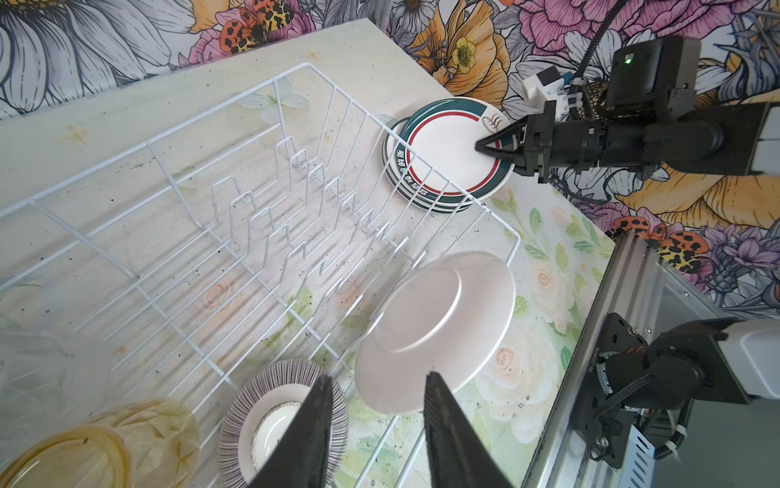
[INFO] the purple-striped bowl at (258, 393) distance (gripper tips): 18 centimeters
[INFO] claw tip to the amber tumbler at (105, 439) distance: 18 centimeters
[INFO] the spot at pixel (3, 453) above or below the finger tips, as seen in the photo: below
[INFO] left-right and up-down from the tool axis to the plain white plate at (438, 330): right: 5 centimeters and down: 8 centimeters
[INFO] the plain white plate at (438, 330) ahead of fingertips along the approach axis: 10 centimeters
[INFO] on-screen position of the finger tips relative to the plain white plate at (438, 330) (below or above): below
